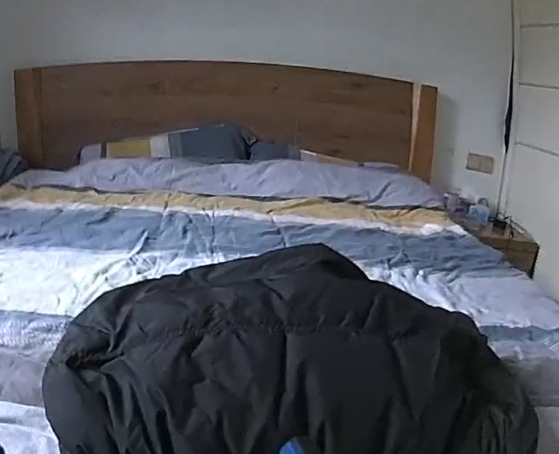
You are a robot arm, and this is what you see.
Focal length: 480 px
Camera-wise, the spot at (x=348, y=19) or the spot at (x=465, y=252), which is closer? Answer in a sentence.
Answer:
The spot at (x=465, y=252) is the nearer one.
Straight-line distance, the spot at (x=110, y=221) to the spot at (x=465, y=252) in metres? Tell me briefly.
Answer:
~1.00 m
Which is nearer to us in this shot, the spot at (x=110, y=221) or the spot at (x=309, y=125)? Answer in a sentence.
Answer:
The spot at (x=110, y=221) sits closer.
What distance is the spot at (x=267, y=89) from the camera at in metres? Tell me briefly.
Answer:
1.93 m or so.
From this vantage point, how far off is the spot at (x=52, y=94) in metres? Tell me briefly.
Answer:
Around 1.78 m.
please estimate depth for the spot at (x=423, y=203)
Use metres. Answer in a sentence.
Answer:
I'd say 1.71 m.
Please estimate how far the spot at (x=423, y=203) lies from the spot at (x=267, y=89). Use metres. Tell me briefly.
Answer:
About 0.77 m, straight-line.
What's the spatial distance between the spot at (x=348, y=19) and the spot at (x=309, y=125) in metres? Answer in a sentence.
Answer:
The distance is about 0.52 m.
